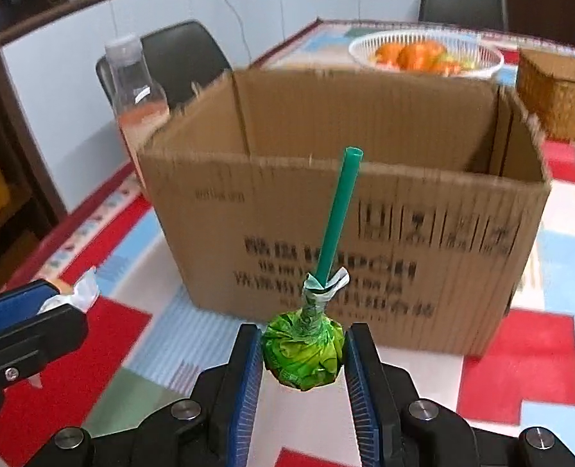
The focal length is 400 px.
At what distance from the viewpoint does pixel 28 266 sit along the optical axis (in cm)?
39.6

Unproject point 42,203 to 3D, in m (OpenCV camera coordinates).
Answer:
(-0.756, -0.091, 1.051)

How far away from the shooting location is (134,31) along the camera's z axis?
42.27 inches

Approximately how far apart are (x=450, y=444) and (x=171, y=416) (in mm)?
58

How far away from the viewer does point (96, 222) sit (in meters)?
0.443

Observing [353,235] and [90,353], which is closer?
[353,235]

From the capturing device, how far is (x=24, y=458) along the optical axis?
224 mm

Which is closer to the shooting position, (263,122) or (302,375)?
(302,375)

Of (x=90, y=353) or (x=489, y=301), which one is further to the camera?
(x=90, y=353)

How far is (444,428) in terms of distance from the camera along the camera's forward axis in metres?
0.070

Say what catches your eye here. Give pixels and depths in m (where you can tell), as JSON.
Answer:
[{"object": "green lollipop", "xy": [304, 352], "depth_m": 0.109}, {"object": "plain brown cardboard box", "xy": [349, 230]}]

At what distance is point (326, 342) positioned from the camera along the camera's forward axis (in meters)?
0.112

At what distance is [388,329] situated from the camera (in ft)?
0.842

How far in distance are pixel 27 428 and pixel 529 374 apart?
1.295 feet

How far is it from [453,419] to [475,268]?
140 millimetres

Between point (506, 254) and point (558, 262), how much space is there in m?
0.188

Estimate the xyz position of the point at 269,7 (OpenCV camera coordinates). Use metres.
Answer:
(-0.103, -1.151, 1.783)

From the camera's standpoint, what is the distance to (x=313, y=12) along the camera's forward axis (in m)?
1.871
